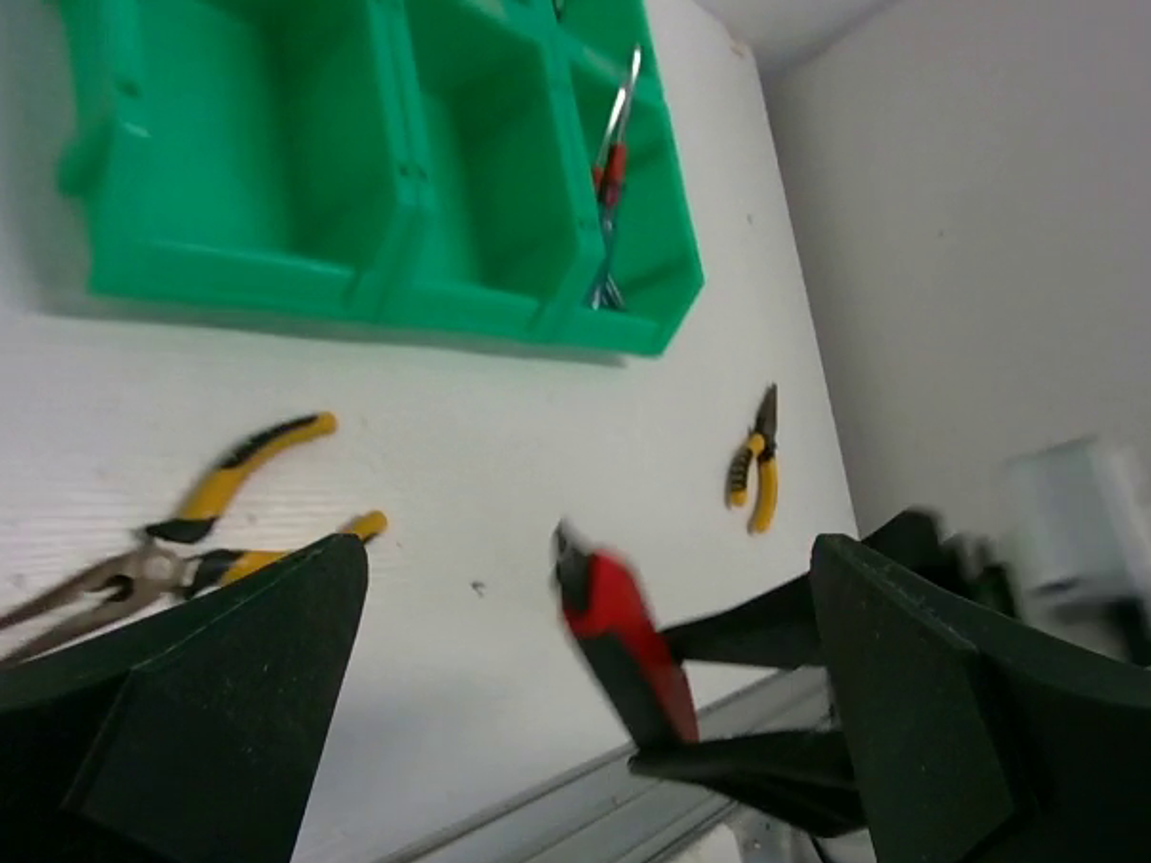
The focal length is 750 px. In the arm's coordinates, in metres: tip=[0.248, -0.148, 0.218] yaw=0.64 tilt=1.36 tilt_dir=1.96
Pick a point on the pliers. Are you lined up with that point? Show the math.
Pliers: pixel (149, 572)
Going straight down, the gripper lands at: (157, 646)
Gap right in the picture ≈ -0.010 m
Gap up in the picture ≈ 0.027 m
Picture right, in the arm's axes = (cos(yaw), sin(yaw)) = (cos(0.64), sin(0.64)) = (0.802, 0.597)
Picture up, in the arm's axes = (-sin(yaw), cos(yaw)) = (-0.597, 0.802)
Move = gap right * picture right + gap up * picture up = -0.010 * (0.802, 0.597) + 0.027 * (-0.597, 0.802) = (-0.024, 0.016) m
Target = tip + move = (0.248, -0.148) + (-0.024, 0.016) = (0.224, -0.132) m
Length of the move = sqrt((-0.024)^2 + 0.016^2) = 0.029 m
Lined up (within 0.02 m)? 0.029 >= 0.02, so no
